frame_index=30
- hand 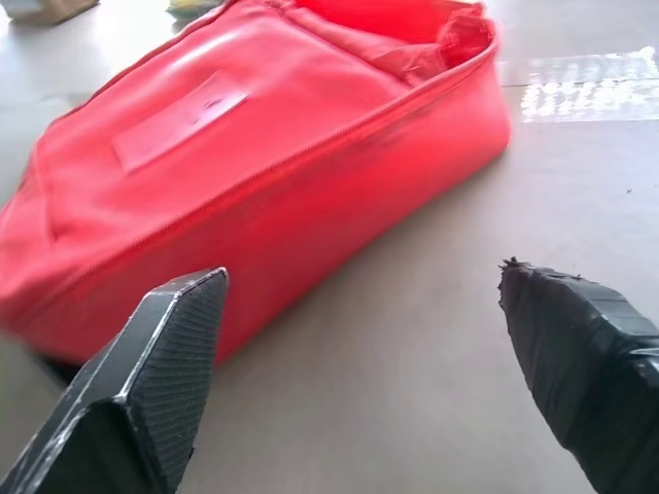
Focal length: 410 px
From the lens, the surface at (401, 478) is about 11 cm away.
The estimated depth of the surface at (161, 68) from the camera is 23 cm.
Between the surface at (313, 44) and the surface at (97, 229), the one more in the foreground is the surface at (97, 229).
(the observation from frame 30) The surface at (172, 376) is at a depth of 7 cm.
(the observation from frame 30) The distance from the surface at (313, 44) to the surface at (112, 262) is 15 cm.
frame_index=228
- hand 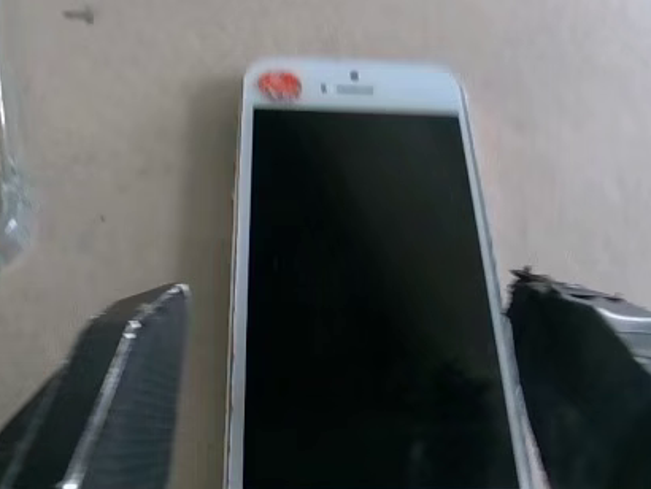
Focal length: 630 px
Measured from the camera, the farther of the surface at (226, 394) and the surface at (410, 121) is the surface at (410, 121).
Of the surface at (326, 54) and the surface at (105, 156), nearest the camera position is the surface at (105, 156).
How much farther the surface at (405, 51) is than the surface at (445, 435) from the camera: 6 cm.
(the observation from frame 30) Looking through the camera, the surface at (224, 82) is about 20 cm away.
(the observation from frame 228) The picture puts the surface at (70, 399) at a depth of 7 cm.
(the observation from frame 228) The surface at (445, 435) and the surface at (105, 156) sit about 10 cm from each other.
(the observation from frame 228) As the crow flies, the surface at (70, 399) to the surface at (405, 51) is 14 cm.
